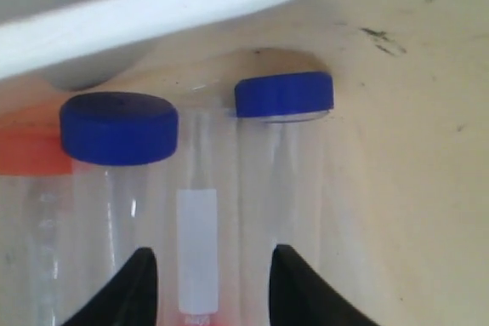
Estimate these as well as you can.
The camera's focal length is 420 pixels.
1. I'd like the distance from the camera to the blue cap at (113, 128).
11.2 centimetres
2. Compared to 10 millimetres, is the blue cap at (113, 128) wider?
yes
